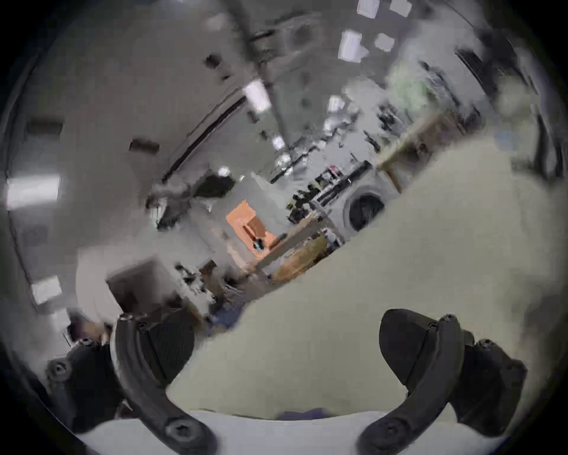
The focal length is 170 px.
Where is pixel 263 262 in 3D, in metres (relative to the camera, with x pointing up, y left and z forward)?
(-0.315, 0.187, 1.517)

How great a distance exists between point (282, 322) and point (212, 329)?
21.73 inches

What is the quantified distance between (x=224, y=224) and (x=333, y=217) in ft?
19.23

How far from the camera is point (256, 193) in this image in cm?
625.7

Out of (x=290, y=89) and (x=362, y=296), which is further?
(x=290, y=89)

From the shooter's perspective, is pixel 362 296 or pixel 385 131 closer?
pixel 362 296

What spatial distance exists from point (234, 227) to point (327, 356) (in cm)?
653.2

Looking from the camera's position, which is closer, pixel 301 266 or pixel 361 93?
pixel 301 266

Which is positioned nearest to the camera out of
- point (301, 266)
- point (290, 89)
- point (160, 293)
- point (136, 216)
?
point (301, 266)

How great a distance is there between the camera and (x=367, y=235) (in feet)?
2.52

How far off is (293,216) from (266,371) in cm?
248.9

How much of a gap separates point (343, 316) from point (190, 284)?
3643 millimetres

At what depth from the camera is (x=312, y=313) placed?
1.694 feet

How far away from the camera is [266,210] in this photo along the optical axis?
6.31m

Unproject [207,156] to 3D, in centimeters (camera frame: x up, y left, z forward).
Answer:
(313.1, 335.7, 645.9)

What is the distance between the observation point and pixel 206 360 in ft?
1.83

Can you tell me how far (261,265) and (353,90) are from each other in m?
7.00

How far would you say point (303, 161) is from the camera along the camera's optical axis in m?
7.77

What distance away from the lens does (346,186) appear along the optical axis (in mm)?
1265

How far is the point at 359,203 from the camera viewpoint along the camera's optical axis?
1.31 meters

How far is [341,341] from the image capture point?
32.4cm

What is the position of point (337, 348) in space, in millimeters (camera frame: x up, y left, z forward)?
(-277, -124, 310)

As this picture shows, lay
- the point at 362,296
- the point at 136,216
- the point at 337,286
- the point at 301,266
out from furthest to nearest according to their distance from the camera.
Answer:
the point at 136,216 → the point at 301,266 → the point at 337,286 → the point at 362,296
